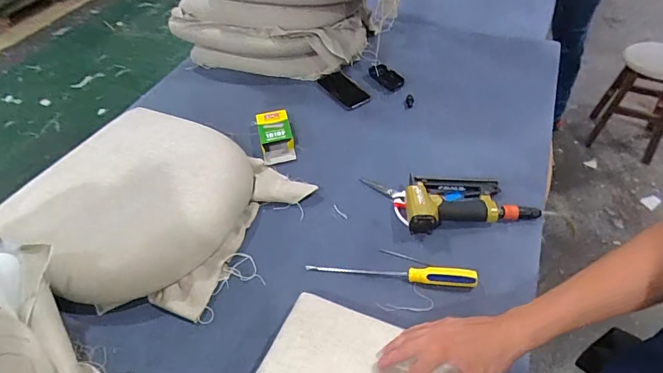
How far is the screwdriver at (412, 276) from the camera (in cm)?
72.2
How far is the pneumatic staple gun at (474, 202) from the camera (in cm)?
80.6
